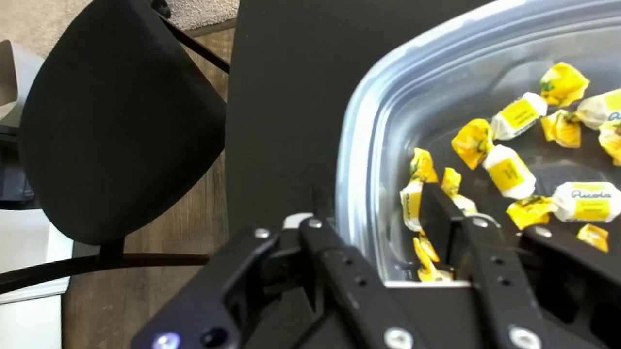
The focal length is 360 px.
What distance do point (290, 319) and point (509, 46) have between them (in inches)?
7.15

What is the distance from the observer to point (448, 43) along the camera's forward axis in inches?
6.30

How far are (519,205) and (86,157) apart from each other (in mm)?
738

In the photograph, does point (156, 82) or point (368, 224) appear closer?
point (368, 224)

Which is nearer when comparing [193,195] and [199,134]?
[199,134]

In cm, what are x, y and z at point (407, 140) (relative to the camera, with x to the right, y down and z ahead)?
(5.0, -1.9, 18.9)

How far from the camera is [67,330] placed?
4.132 feet

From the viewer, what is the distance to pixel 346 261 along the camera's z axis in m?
0.10

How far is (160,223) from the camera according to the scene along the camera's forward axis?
1190 millimetres

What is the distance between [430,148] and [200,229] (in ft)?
3.46

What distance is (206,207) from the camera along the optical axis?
114.0cm

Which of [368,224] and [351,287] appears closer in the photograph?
[351,287]

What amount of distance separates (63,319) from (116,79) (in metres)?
1.05

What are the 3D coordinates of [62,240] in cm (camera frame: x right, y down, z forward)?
(-89.2, 23.3, 126.9)

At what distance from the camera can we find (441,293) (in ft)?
0.31

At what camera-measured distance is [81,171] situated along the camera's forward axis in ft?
2.23

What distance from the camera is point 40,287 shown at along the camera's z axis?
1.18 metres

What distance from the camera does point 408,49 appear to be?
0.16m

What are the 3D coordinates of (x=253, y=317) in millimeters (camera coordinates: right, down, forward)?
(-19, 45, 112)

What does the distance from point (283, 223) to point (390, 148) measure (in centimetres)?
8.0

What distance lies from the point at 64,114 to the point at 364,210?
77.2 cm

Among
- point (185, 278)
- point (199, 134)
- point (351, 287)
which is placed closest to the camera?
point (351, 287)

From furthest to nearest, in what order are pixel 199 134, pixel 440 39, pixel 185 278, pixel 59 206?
pixel 185 278 → pixel 59 206 → pixel 199 134 → pixel 440 39
